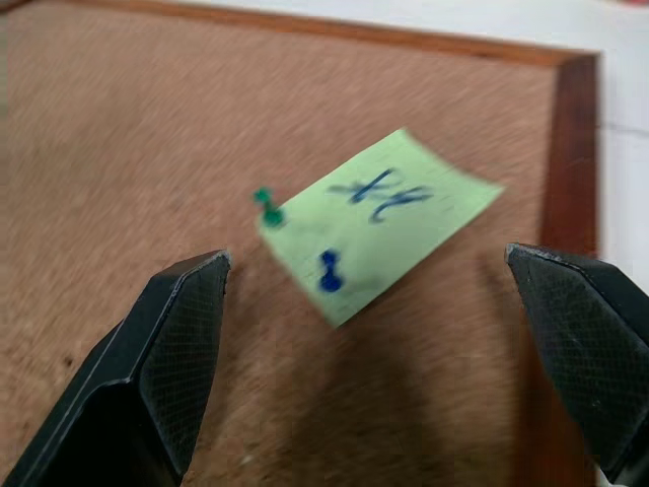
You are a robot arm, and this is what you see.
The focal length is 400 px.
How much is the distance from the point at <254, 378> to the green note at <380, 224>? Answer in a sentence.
As the crow flies, the point at <254, 378> to the green note at <380, 224> is 6.5 cm.
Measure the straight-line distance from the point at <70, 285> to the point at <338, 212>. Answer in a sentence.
The distance from the point at <70, 285> to the point at <338, 212> is 9.2 cm.
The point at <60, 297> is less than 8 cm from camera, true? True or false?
False.
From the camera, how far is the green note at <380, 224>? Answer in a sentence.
The green note at <380, 224> sits 13.8 cm from the camera.
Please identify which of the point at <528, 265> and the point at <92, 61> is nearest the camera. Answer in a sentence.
Looking at the point at <528, 265> and the point at <92, 61>, the camera sits closer to the point at <528, 265>.
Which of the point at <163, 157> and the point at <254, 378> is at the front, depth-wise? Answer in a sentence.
Measured from the camera, the closer of the point at <163, 157> and the point at <254, 378> is the point at <254, 378>.
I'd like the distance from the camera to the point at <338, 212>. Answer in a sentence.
The z-distance from the camera to the point at <338, 212> is 14.2 cm.
